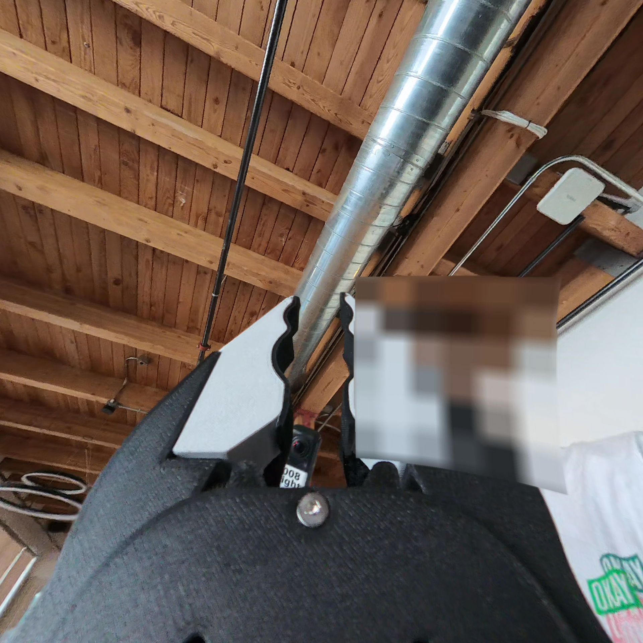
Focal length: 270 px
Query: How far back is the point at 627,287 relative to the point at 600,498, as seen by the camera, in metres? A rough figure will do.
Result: 1.7
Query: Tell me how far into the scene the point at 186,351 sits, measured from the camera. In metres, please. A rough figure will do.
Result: 2.7
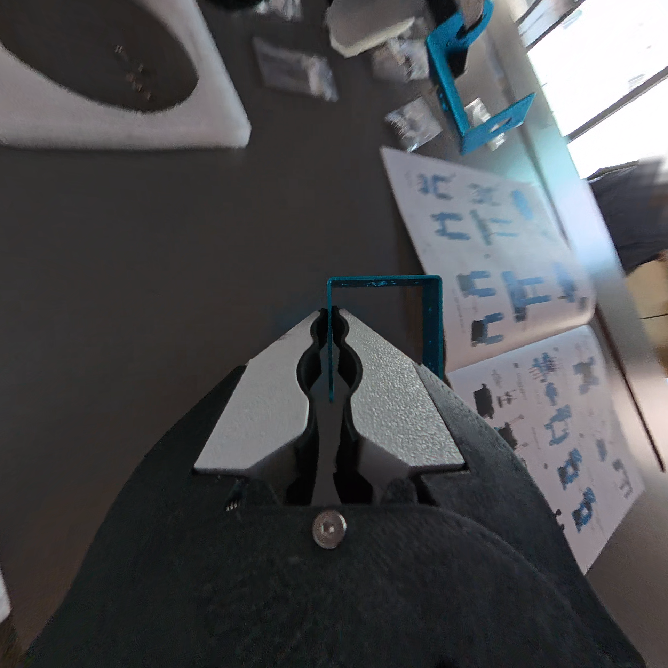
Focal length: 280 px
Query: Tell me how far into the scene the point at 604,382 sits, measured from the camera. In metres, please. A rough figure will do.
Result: 0.4
